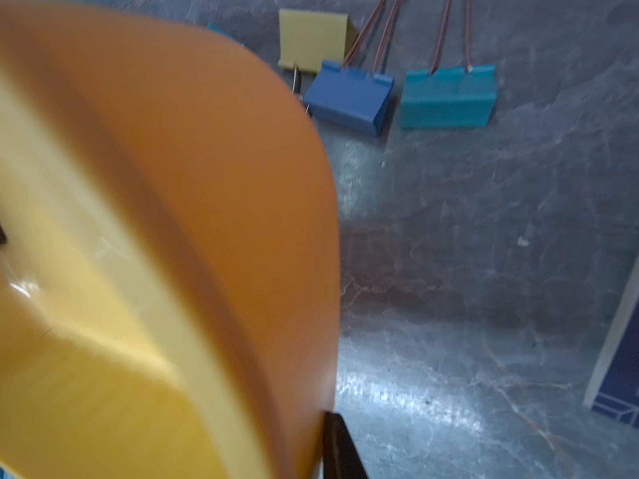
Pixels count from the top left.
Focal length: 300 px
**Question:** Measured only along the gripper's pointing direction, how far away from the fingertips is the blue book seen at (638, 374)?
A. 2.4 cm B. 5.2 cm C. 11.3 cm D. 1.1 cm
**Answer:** B

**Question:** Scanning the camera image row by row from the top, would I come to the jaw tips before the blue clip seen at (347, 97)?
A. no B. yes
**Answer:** A

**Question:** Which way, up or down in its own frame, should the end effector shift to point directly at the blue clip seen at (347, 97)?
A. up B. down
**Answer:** A

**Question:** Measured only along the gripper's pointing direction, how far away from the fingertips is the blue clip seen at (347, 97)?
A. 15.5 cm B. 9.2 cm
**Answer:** A

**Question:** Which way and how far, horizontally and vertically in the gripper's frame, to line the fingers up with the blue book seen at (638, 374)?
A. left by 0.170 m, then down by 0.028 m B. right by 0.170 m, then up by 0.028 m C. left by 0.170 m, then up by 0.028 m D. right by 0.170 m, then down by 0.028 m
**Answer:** D

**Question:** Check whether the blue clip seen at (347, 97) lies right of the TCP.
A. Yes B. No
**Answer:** A

